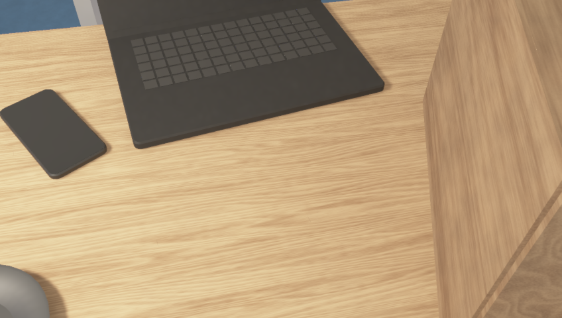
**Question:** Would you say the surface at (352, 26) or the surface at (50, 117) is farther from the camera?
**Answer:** The surface at (352, 26).

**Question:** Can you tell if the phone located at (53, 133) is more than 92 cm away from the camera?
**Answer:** No.

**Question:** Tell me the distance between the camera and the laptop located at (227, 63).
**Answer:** 68.6 cm.

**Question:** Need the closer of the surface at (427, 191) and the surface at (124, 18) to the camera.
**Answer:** The surface at (427, 191).

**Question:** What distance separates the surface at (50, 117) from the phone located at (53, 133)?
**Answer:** 2.9 cm.

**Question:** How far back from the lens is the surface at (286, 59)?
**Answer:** 69.4 cm.

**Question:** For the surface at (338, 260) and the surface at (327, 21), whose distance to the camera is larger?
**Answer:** The surface at (327, 21).

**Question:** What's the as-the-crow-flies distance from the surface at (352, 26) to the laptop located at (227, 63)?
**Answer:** 20.8 cm.

